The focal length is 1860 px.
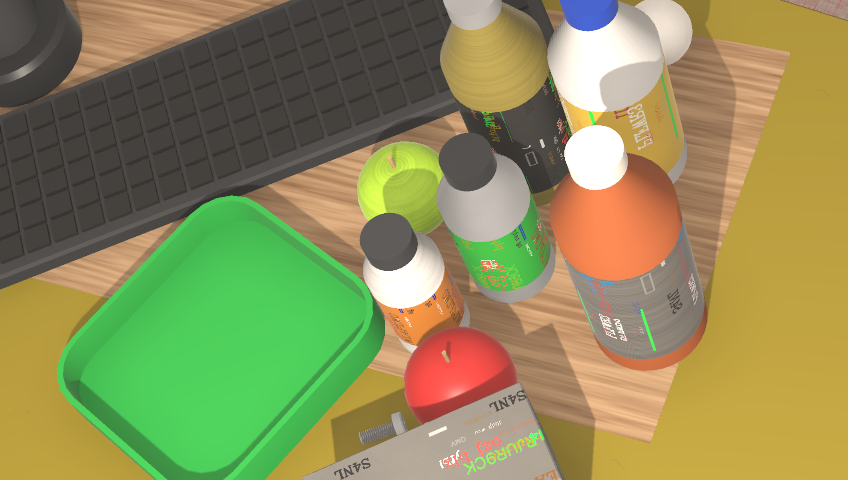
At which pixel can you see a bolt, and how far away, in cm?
(385, 429), 108.1 cm

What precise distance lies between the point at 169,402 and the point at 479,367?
21.4 centimetres

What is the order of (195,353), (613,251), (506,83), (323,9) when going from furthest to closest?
(323,9) > (195,353) > (506,83) > (613,251)

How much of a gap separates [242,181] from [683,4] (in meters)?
0.303

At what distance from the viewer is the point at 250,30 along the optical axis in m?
1.247

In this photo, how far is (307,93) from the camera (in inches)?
47.68

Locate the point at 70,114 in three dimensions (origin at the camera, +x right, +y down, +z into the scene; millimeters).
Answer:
(-238, -84, 1253)

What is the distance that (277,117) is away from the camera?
3.955ft

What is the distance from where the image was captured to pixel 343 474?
0.998m

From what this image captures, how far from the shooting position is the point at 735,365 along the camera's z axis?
3.468 ft

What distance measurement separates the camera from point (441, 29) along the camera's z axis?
3.959ft

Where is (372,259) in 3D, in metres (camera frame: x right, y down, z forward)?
(-0.028, 0.011, 1.028)

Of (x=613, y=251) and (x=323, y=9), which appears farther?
(x=323, y=9)

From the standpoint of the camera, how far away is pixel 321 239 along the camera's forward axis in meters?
1.171

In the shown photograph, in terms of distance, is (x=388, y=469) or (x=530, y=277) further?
(x=530, y=277)

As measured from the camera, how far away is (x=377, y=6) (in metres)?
1.230

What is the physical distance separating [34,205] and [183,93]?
0.401ft

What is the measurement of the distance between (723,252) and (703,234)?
0.017m
